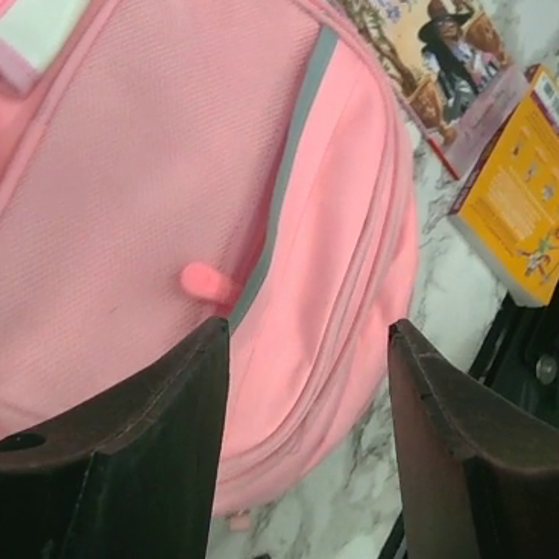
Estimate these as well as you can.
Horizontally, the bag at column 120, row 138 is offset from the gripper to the left.
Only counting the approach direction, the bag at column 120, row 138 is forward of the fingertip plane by 10.5 centimetres.
